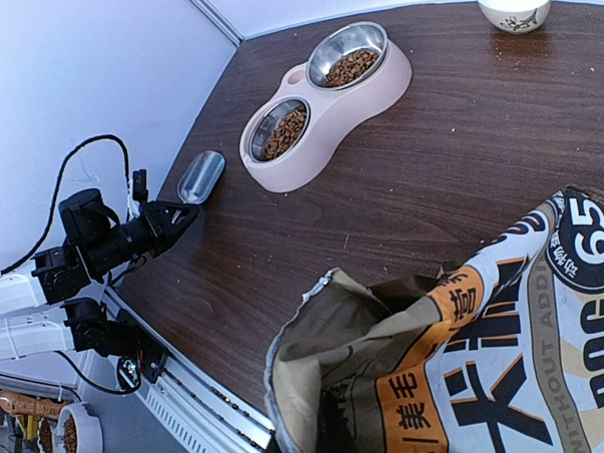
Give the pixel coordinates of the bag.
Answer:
[501,355]

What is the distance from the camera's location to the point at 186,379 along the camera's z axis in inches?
18.47

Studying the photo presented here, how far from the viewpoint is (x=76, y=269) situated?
0.40 meters

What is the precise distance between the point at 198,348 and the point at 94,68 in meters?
0.61

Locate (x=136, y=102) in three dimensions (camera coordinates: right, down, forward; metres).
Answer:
(-0.378, -0.281, 0.679)

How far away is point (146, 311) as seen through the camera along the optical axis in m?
0.59

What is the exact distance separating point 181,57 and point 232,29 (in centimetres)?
17.0

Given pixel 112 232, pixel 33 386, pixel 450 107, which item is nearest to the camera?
pixel 450 107

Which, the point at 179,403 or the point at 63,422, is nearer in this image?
the point at 179,403

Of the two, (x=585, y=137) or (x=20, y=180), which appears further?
(x=20, y=180)

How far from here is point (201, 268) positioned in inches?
21.37

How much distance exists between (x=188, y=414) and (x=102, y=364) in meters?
0.31

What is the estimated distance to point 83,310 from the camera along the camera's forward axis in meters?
0.46

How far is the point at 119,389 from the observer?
0.55m

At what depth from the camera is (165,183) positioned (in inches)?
28.38

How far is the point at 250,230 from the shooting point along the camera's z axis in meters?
0.51

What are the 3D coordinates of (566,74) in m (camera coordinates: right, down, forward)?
(0.345, -0.197, 0.318)

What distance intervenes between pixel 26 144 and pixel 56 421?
0.66 m
